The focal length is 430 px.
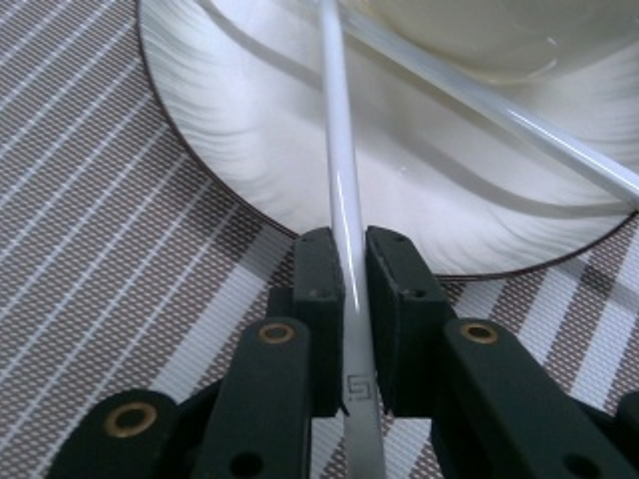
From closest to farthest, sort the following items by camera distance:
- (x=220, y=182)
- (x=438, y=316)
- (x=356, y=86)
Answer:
(x=438, y=316) → (x=220, y=182) → (x=356, y=86)

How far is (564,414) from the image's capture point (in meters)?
0.054

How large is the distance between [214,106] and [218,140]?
0.015m

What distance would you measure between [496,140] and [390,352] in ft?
0.356

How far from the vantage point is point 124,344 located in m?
0.130

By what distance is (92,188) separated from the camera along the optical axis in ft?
0.467

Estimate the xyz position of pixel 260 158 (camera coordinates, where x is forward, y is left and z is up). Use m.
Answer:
(0.140, 0.019, 0.026)

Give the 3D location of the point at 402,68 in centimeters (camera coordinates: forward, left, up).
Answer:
(16.1, -3.0, 6.3)

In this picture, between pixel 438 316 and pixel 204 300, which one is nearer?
pixel 438 316

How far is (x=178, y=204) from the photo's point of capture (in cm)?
14.4

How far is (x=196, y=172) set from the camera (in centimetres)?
14.8

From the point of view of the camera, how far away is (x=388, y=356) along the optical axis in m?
0.079

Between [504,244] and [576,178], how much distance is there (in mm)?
39

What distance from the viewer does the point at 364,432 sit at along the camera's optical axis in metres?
0.080

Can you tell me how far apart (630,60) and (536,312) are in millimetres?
97

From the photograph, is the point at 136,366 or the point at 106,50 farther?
the point at 106,50

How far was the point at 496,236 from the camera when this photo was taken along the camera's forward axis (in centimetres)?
13.8
